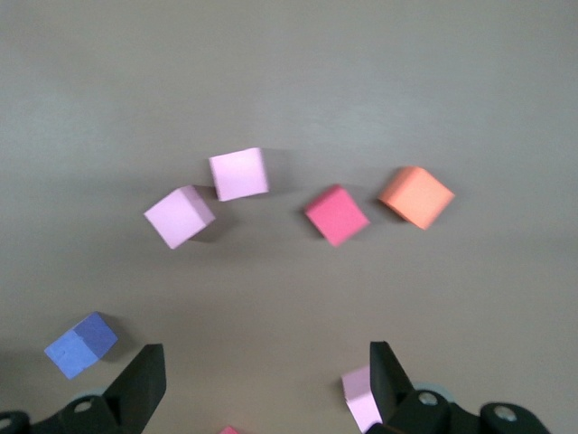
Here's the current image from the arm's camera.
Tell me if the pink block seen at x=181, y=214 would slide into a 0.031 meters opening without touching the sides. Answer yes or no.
No.
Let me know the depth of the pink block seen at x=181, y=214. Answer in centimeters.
I'd estimate 46.5 centimeters.
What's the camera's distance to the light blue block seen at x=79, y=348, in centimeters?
Estimated at 50.4 centimeters.
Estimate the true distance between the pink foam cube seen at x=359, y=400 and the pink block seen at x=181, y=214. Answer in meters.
approx 0.379 meters
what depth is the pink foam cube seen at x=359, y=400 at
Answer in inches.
Roughly 20.7 inches.
